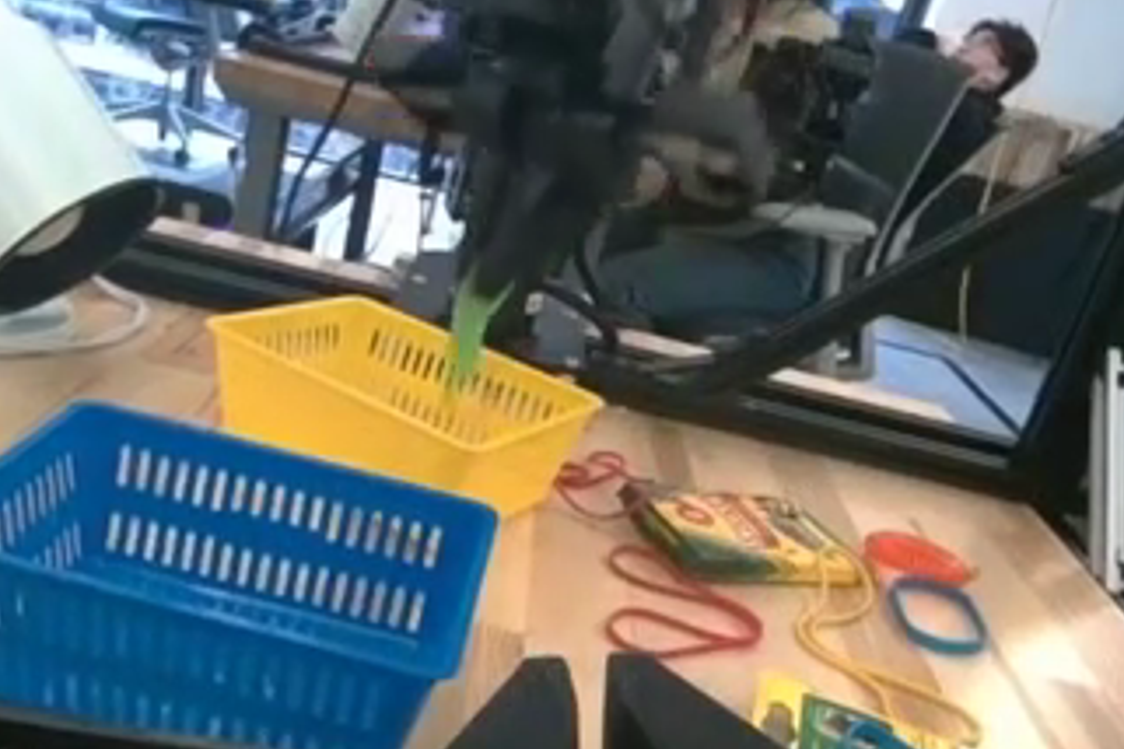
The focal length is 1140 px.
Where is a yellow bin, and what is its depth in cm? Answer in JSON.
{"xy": [481, 456], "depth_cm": 44.6}
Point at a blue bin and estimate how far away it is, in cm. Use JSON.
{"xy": [187, 565], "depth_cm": 40.7}
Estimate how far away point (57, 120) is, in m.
0.520
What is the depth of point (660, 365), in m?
0.711
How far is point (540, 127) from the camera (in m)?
0.438
